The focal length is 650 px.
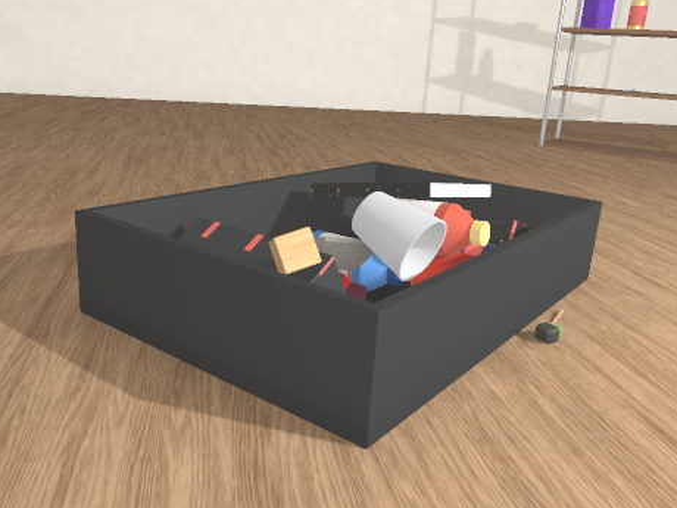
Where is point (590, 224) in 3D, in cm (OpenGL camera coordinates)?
(36.0, 4.2, -93.2)

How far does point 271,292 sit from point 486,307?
241mm

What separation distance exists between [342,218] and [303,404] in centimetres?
59.0

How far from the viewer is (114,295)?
69.7 cm

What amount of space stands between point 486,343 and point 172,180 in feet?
3.258

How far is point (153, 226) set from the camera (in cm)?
78.9

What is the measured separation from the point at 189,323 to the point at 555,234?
1.504 feet

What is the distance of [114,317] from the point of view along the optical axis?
706 millimetres

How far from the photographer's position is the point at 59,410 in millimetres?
548

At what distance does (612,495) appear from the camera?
0.491 metres

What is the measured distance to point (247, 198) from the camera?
91.2 centimetres

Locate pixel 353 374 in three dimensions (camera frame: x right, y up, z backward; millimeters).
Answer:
(12, -96, -516)

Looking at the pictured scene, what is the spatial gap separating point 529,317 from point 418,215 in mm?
201

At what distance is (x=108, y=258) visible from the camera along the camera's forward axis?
0.690 m

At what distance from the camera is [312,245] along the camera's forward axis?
655mm

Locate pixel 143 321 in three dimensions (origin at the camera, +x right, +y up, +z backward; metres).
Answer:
(-0.203, -0.071, -0.674)

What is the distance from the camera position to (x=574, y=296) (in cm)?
91.1

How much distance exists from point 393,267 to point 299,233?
0.130 metres
